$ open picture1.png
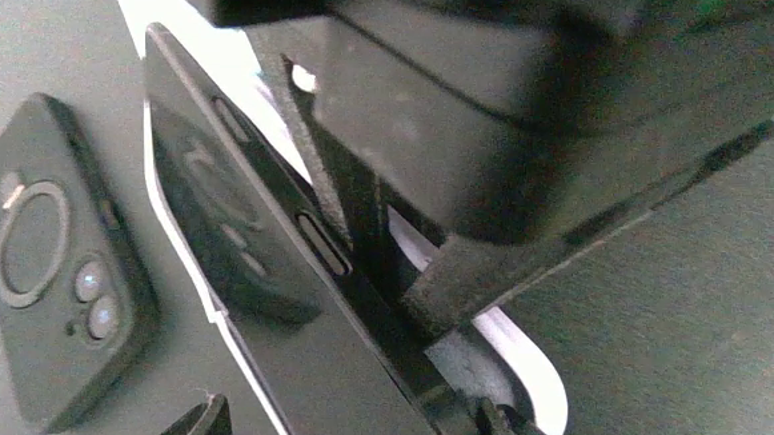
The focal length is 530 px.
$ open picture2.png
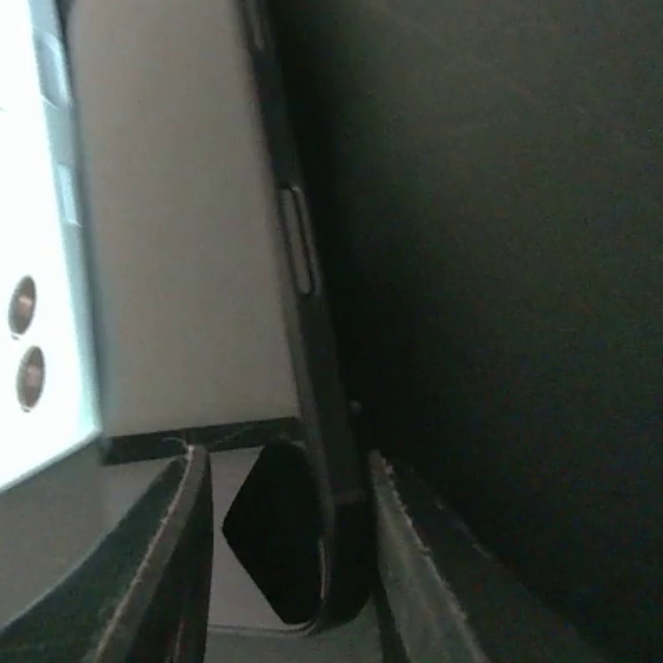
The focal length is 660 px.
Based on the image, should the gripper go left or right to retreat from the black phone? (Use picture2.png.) right
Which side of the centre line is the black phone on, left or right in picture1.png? left
